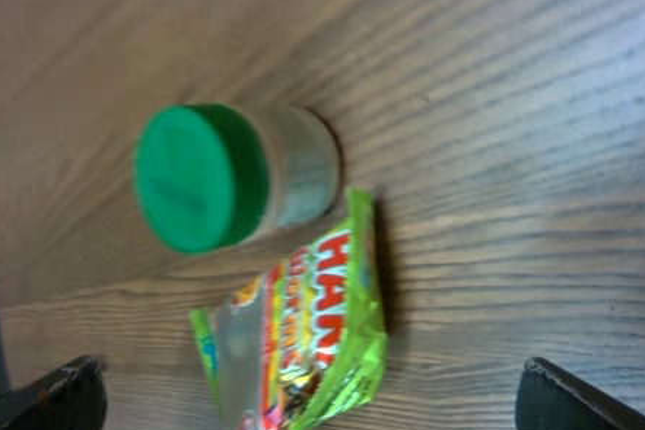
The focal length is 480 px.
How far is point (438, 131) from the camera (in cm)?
22.1
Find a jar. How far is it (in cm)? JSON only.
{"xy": [235, 165], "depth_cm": 19.1}
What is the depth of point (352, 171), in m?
0.252
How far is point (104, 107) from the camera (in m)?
0.380
